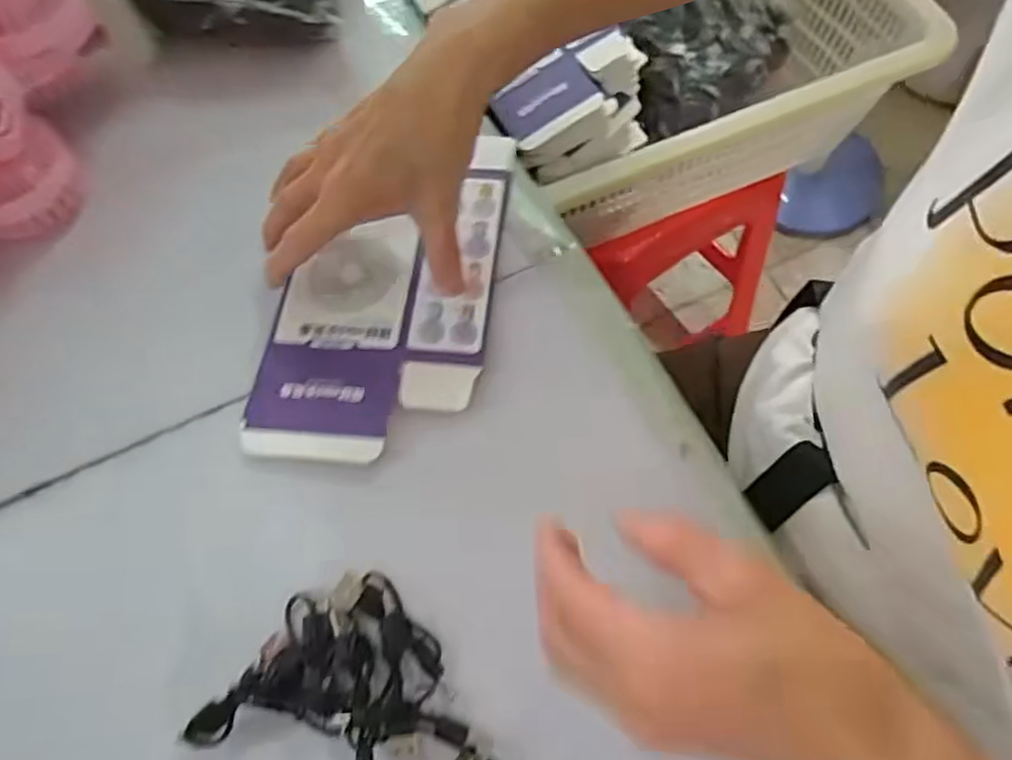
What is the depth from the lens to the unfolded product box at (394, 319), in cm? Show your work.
Edges: (511, 143), (247, 453)
Physical size parallel to the image plane ≈ 23.5 cm
Size in the image = √((511 − 247)² + (453 − 143)²) = 407 px
Focal length ≈ 680 px
Depth = focal length × physical size / size in the image = 680 × 23.5 / 407 = 39.3 cm
